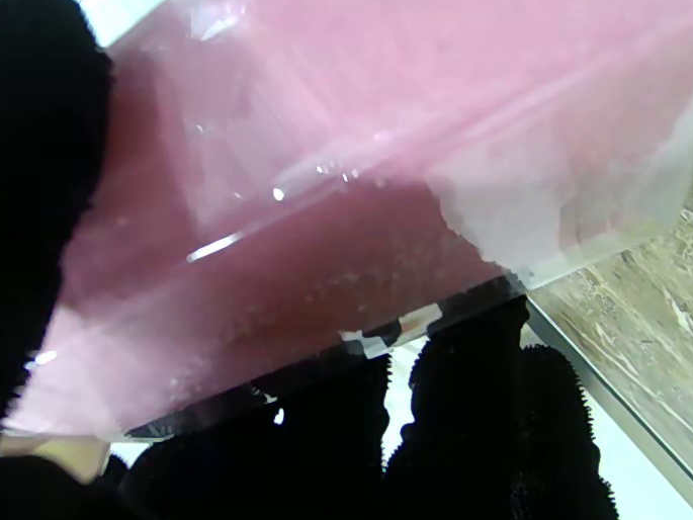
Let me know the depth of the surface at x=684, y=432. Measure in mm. ~410 mm
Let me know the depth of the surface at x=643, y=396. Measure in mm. ~439 mm
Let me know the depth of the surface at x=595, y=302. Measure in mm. ~405 mm
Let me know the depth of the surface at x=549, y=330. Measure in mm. ~589 mm
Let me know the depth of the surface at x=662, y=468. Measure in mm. ~532 mm
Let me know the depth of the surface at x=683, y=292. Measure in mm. ~292 mm
